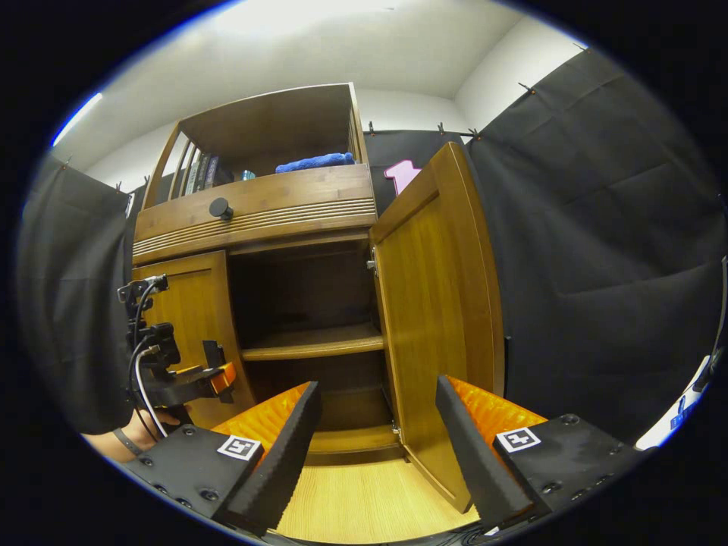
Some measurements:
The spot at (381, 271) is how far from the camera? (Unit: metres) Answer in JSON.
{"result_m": 0.149}
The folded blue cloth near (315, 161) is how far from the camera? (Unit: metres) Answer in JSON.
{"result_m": 0.169}
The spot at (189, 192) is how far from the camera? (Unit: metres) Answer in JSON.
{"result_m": 0.212}
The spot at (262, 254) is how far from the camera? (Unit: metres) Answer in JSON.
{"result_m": 0.169}
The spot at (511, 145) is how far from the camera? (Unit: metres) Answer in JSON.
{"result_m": 0.357}
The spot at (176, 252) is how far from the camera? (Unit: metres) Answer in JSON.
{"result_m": 0.141}
